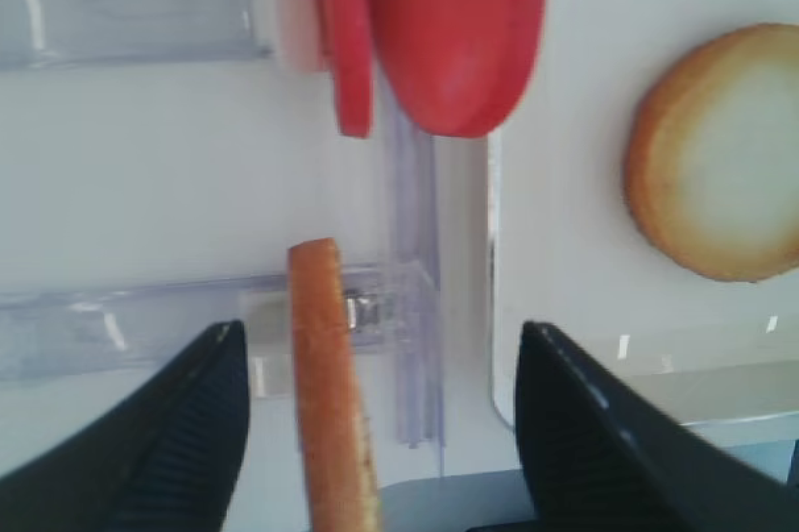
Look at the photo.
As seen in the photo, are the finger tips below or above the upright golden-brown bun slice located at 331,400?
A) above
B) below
A) above
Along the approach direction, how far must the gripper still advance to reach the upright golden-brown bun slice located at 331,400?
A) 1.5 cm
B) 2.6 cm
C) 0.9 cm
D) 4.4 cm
B) 2.6 cm
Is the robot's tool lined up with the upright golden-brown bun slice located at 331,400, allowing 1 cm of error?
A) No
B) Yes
A) No
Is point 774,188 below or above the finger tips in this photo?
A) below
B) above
B) above
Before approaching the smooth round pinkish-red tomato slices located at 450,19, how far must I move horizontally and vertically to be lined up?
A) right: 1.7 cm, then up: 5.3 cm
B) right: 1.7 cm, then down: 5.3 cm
A) right: 1.7 cm, then up: 5.3 cm
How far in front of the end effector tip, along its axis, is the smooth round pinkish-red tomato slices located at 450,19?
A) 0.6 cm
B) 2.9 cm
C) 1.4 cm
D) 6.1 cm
D) 6.1 cm
